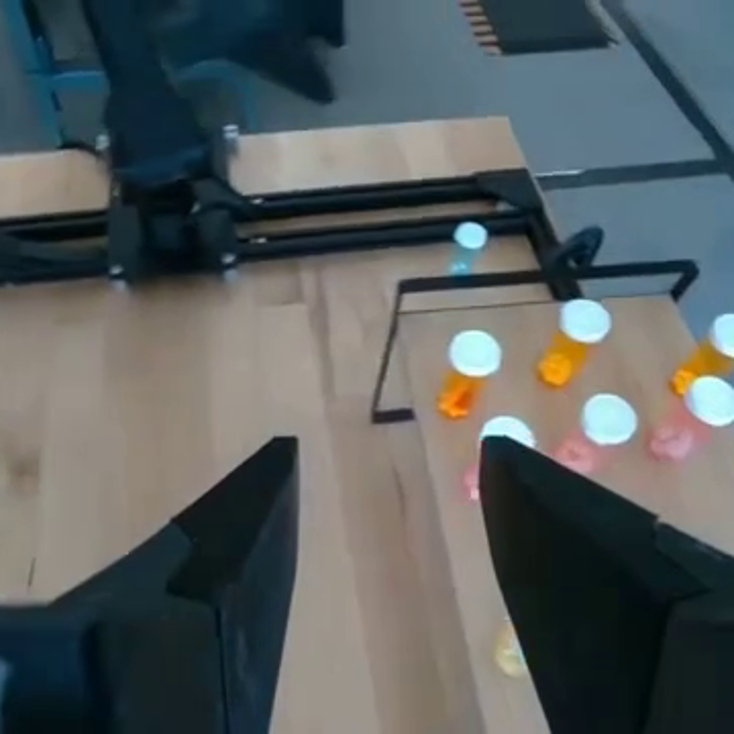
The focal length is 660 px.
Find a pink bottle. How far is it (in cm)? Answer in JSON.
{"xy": [706, 410], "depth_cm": 34.4}
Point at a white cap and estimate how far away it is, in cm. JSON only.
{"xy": [606, 410], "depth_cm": 33.9}
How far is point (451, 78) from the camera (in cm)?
228.2
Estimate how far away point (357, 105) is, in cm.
218.4
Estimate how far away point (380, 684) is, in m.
0.455
